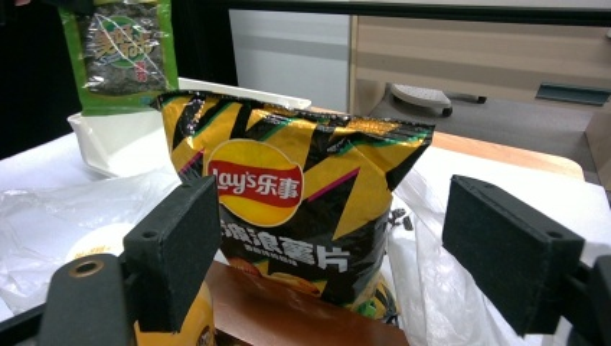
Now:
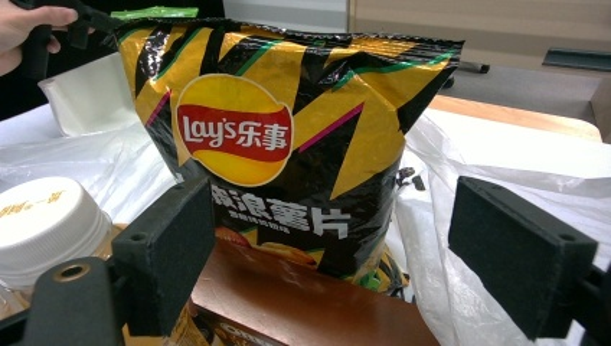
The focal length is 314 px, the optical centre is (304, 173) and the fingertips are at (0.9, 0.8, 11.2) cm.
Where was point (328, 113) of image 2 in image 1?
[332, 173]
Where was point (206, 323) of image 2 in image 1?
[222, 344]
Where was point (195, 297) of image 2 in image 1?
[214, 321]
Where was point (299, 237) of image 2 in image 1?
[305, 269]
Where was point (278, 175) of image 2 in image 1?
[290, 218]
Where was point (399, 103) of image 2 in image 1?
[387, 168]
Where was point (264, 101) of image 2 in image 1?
[280, 161]
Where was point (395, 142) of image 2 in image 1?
[384, 197]
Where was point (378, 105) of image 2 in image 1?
[370, 170]
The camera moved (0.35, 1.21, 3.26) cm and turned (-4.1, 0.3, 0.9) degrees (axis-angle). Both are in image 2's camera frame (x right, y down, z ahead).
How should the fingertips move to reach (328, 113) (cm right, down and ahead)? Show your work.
Same point in image 1: (332, 173)
Lens distortion: small
With the camera's turn undone = (332, 173) rotated by (4.1, -0.3, -0.9) degrees = (330, 150)
Parallax in y = 150 − 113 = 37 px
Pixels from centre = 150 − 173 = -23 px
Depth = (focal length × move down − pixels from centre × move ahead) ÷ parallax = (314 × 1.21 − (-23) × 3.26) ÷ 37 = (379.94 − (-74.98)) ÷ 37 = 454.92 ÷ 37 = 12.3 cm
Right of the camera = (x − centre x) × depth ÷ focal length = (328 − 304) × 12.3 ÷ 314 = 0.9 cm
Down from the camera = (y − centre y) × depth ÷ focal length = (113 − 173) × 12.3 ÷ 314 = -2.4 cm
Offset = (right, down, depth) − fingertips = (0.9, -2.4, 12.3) − (0.9, 0.8, 11.2) = (0.0, -3.2, 1.1) cm
If I closed now, would that point be between the fingertips? no
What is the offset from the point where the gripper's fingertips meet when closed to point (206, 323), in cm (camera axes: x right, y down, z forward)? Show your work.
Same point in image 1: (222, 344)
Lens distortion: small
With the camera's turn undone = (222, 344) rotated by (4.1, -0.3, -0.9) degrees = (226, 317)
Parallax in x = 226 − 206 = 20 px
Pixels from centre = 226 − 304 = -78 px
Depth = (focal length × move right − pixels from centre × move ahead) ÷ parallax = (314 × 0.35 − (-78) × 3.26) ÷ 20 = (109.9 − (-254.28)) ÷ 20 = 364.18 ÷ 20 = 18.2 cm
Right of the camera = (x − centre x) × depth ÷ focal length = (206 − 304) × 18.2 ÷ 314 = -5.7 cm
Down from the camera = (y − centre y) × depth ÷ focal length = (323 − 173) × 18.2 ÷ 314 = 8.7 cm
Offset = (right, down, depth) − fingertips = (-5.7, 8.7, 18.2) − (0.9, 0.8, 11.2) = (-6.6, 7.9, 7.0) cm
If I closed now, would that point be between the fingertips? no
